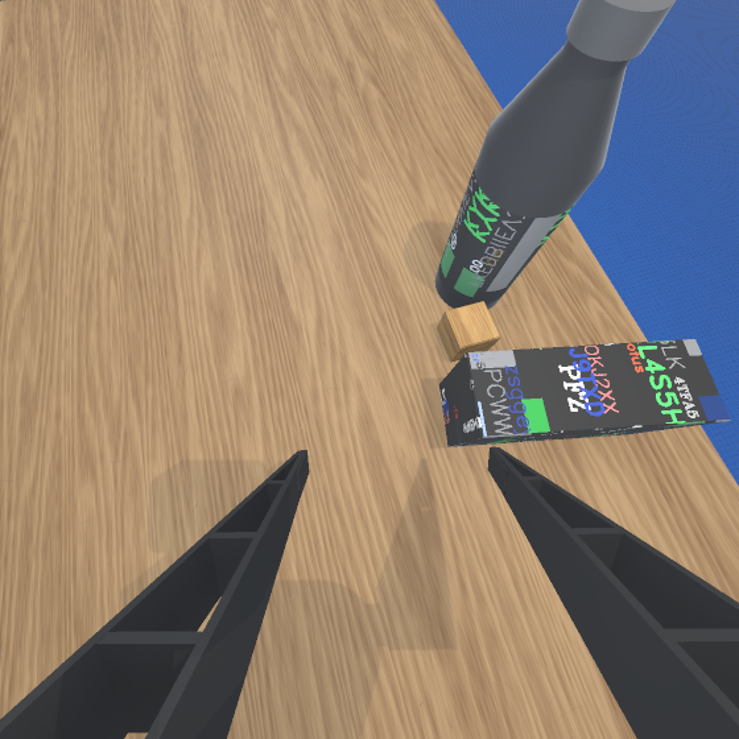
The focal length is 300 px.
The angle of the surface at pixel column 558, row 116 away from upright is 26°.
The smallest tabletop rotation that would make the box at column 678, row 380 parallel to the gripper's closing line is 3°.
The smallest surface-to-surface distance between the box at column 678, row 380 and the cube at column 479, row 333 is 1.8 cm.
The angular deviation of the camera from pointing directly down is 18°.
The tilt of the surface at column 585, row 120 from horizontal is 64°.
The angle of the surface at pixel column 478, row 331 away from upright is 90°.
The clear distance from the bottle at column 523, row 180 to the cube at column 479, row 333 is 0.6 cm.
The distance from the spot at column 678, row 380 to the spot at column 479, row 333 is 11.3 cm.
